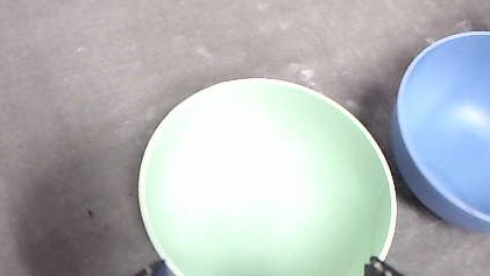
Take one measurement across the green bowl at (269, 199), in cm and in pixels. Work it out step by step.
True span ≈ 14.8 cm
Edges: (139, 198), (395, 198)
Span in pixels = 395 − 139 = 256 px
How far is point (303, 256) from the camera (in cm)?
35.1
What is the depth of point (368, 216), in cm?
32.7
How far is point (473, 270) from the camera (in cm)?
39.0
